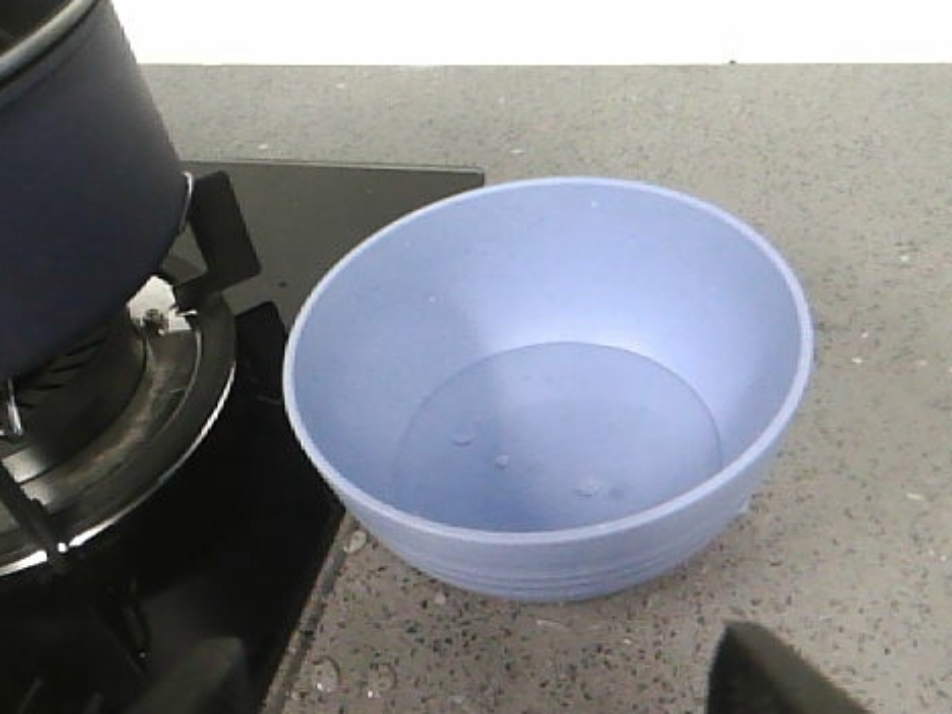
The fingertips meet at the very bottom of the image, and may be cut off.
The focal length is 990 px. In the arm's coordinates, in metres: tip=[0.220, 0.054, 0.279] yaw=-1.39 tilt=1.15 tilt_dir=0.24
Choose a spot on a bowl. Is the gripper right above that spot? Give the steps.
Bowl: at (548, 377)
Where the gripper would land: below the picture
Gap right in the picture ≈ 0.006 m
Gap up in the picture ≈ 0.198 m
Picture right, in the arm's axes = (cos(yaw), sin(yaw)) = (cos(-1.39), sin(-1.39)) = (0.180, -0.984)
Picture up, in the arm's axes = (-sin(yaw), cos(yaw)) = (0.984, 0.180)
Move = gap right * picture right + gap up * picture up = 0.006 * (0.180, -0.984) + 0.198 * (0.984, 0.180) = (0.196, 0.030) m
Goal = tip + move = (0.220, 0.054) + (0.196, 0.030) = (0.416, 0.084) m
Distance to move = sqrt(0.196^2 + 0.030^2) = 0.198 m
Lined up (within 0.02 m)? 0.198 >= 0.02, so no
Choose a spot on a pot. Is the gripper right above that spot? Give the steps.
Pot: at (11, 194)
Where the gripper would land: below the picture
Gap right in the picture ≈ -0.128 m
Gap up in the picture ≈ 0.179 m
Picture right, in the arm's axes = (cos(yaw), sin(yaw)) = (cos(-1.39), sin(-1.39)) = (0.180, -0.984)
Picture up, in the arm's axes = (-sin(yaw), cos(yaw)) = (0.984, 0.180)
Move = gap right * picture right + gap up * picture up = -0.128 * (0.180, -0.984) + 0.179 * (0.984, 0.180) = (0.153, 0.158) m
Goal = tip + move = (0.220, 0.054) + (0.153, 0.158) = (0.373, 0.212) m
Distance to move = sqrt(0.153^2 + 0.158^2) = 0.220 m
Lined up (within 0.02 m)? 0.220 >= 0.02, so no
